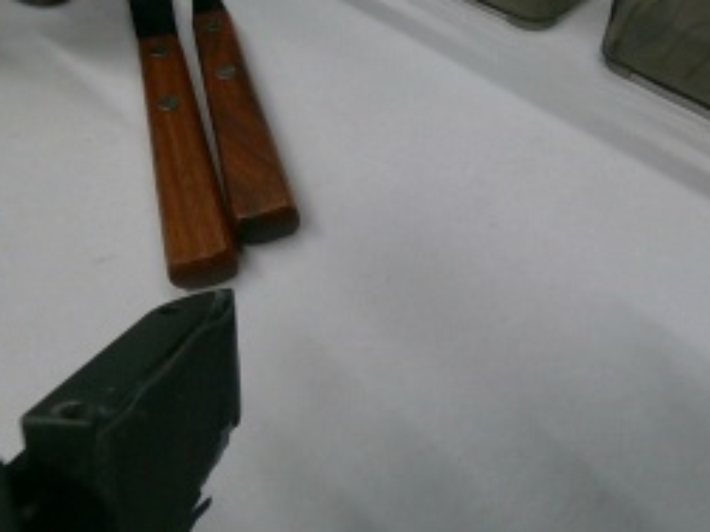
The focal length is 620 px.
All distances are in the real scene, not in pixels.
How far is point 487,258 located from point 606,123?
6.4 cm

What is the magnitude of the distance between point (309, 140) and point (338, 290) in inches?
2.17

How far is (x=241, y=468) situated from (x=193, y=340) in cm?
5.8

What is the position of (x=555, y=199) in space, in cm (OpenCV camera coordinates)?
(5.4, -1.8, 16.1)

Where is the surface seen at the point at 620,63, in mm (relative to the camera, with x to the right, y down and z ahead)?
(85, -65, 188)

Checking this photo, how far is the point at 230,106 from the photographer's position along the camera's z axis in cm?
17.9

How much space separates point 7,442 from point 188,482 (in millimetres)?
78

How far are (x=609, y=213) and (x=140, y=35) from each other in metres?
0.157

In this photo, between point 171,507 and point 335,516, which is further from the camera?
point 335,516

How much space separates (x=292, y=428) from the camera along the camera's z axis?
5.08 inches

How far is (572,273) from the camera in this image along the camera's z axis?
14.6 centimetres

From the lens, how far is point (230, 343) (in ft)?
0.282

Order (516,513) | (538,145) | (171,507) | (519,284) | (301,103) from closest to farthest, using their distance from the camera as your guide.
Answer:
(171,507) < (516,513) < (519,284) < (538,145) < (301,103)

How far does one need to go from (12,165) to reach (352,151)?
0.318ft

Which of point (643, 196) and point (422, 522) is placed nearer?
point (422, 522)

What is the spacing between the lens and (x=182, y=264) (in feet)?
0.481

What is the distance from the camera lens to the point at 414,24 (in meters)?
0.215

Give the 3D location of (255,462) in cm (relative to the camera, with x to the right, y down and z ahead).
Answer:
(-1.9, 3.9, 12.5)

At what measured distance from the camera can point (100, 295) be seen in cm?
15.5

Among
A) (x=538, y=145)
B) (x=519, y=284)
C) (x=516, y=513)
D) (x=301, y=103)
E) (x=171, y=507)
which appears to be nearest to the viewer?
(x=171, y=507)

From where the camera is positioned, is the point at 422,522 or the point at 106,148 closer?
the point at 422,522

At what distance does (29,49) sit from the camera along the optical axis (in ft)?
0.731

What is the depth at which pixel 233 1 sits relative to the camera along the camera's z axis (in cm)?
23.3
